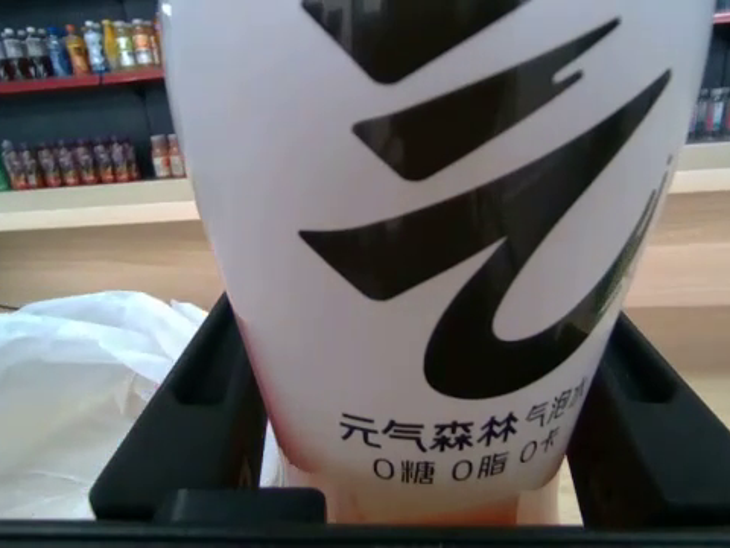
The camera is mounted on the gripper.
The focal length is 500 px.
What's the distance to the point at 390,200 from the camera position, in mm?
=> That's 52 mm.
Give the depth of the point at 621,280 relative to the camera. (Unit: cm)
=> The point at 621,280 sits about 6.6 cm away.
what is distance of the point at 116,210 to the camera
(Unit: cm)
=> Depth: 48.2 cm.
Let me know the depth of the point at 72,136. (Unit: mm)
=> It's 1958 mm away.
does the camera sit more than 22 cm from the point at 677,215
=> Yes.
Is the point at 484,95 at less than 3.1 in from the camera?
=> Yes.
